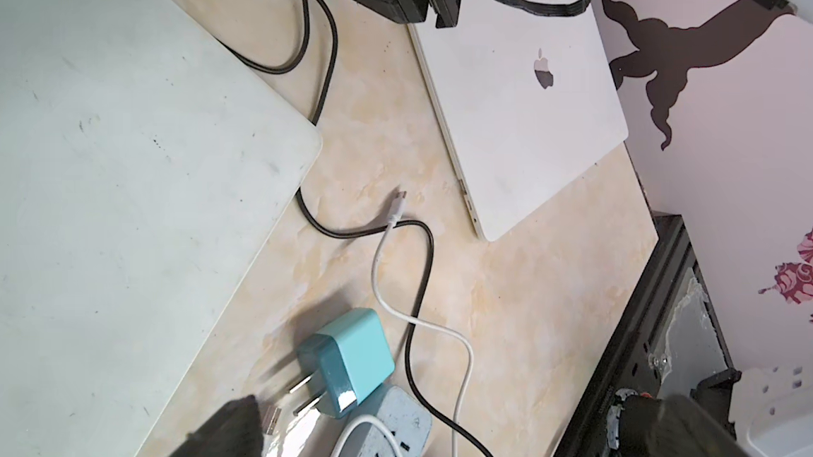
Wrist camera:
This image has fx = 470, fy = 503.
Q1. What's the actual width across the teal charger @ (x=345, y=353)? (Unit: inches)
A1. 1.8

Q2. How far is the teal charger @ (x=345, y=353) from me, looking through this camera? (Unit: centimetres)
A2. 26.7

